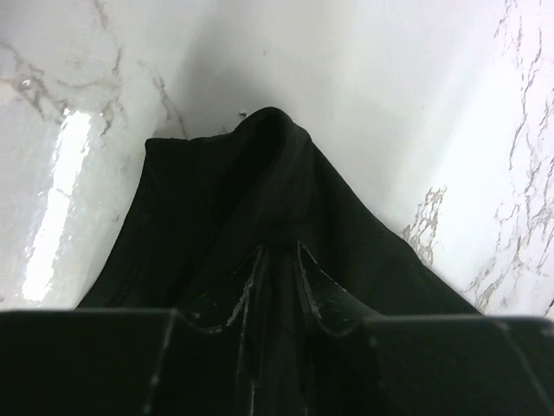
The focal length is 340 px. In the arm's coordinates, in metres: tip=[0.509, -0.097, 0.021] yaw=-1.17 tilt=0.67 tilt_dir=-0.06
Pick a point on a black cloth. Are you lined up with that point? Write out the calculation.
Black cloth: pixel (260, 165)
Where the gripper would land, going straight down: (276, 249)
Error right in the image ≈ -0.007 m
Error up in the image ≈ 0.039 m
Image right, in the arm's axes = (cos(yaw), sin(yaw)) = (cos(-1.17), sin(-1.17)) = (0.390, -0.921)
Image up, in the arm's axes = (-sin(yaw), cos(yaw)) = (0.921, 0.390)
Move = error right × image right + error up × image up = -0.007 × (0.390, -0.921) + 0.039 × (0.921, 0.390) = (0.033, 0.022) m
Target = tip + move = (0.509, -0.097) + (0.033, 0.022) = (0.542, -0.075) m
Length of the move = √(0.033² + 0.022²) = 0.040 m
Lined up (within 0.02 m)? 0.040 ≥ 0.02, so no
